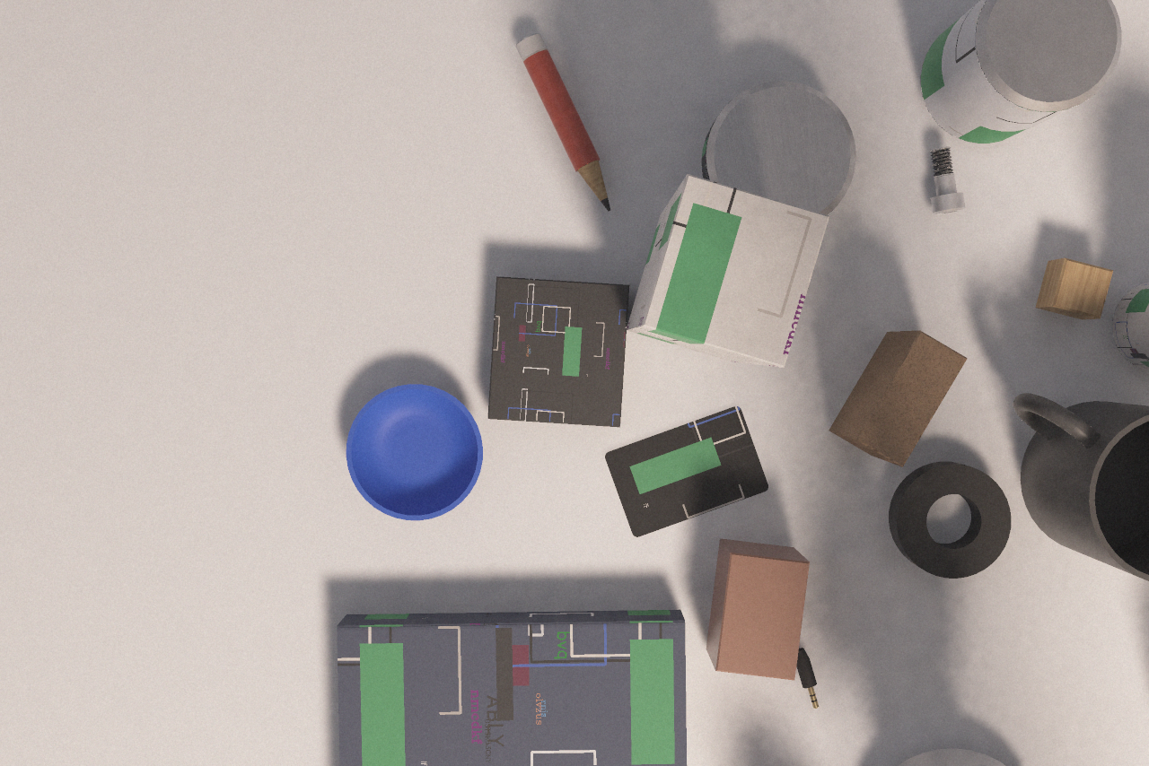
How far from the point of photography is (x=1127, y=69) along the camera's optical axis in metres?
0.745

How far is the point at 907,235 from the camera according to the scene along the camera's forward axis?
0.748 m

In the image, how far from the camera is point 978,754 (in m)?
0.748

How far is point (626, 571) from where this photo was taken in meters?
0.754

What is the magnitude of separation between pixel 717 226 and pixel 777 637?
0.843ft

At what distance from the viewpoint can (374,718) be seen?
0.726m

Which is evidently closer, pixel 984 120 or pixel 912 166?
pixel 984 120

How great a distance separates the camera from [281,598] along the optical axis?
75.5cm

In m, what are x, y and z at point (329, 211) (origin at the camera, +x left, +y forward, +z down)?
(0.145, 0.748, -0.102)

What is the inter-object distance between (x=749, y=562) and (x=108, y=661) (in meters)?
0.386

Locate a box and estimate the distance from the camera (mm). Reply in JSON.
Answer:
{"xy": [898, 395], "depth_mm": 677}

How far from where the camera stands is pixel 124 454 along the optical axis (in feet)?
2.467

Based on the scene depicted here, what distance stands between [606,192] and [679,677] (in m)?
0.284

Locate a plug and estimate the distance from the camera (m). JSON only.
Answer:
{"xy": [807, 674], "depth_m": 0.747}

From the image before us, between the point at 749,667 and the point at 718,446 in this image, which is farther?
the point at 718,446

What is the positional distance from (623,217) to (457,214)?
0.323ft

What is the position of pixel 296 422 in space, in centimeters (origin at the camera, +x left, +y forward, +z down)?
(16.5, 75.1, 2.4)

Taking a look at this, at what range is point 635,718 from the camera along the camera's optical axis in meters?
0.726
